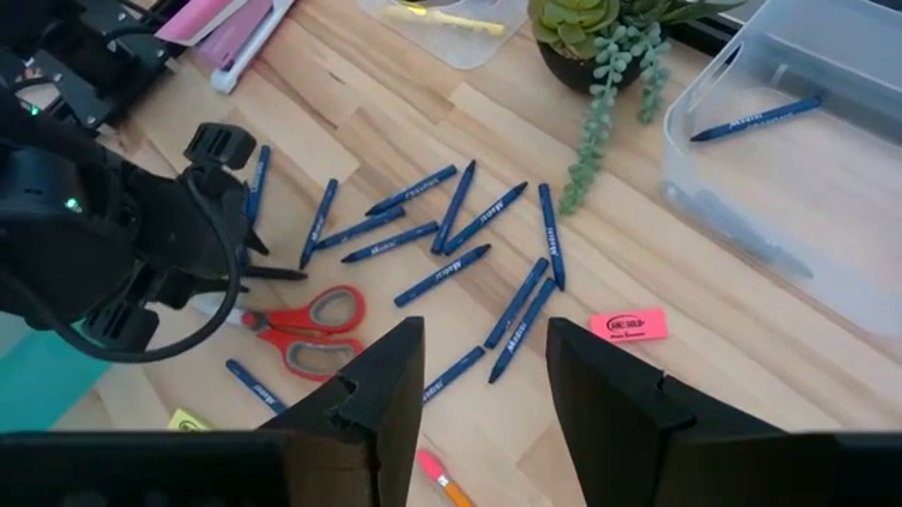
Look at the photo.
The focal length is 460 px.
> A point further along the ray from the red scissors past the blue crayon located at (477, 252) lies on which side of the blue crayon, left or right?
A. right B. left
A.
> To guide a person at the camera from the red scissors to the blue crayon, do I say go right or left?
A. right B. left
A.
> With y measured upward from the image's bottom edge, which of the red scissors or the blue crayon comes first when sorting by y ascending?
A. the blue crayon B. the red scissors
B.
> If fog creeps into the image from the top edge, which of the red scissors or the blue crayon is swallowed first?
A. the blue crayon B. the red scissors
A.
